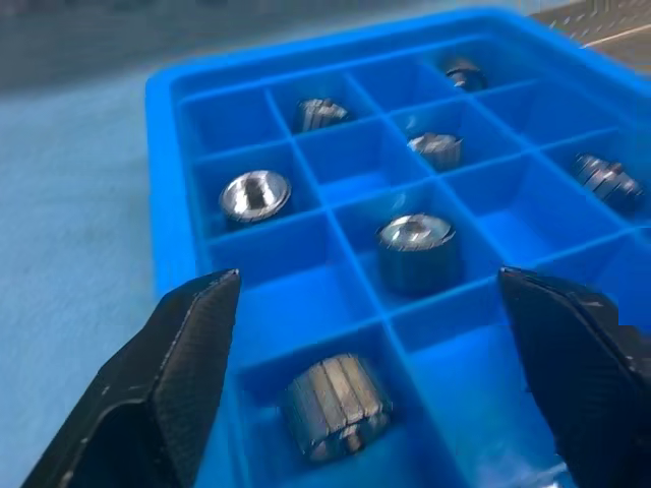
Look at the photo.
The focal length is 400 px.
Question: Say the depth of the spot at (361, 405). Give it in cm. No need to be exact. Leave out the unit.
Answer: 13

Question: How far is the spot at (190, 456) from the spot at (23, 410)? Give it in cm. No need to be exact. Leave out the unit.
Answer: 16

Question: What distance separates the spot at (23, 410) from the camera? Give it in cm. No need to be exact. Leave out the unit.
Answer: 17

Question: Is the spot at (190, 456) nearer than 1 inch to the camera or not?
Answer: No.

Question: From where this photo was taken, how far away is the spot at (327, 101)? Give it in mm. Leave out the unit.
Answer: 244

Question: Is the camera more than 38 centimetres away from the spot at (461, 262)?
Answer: No.

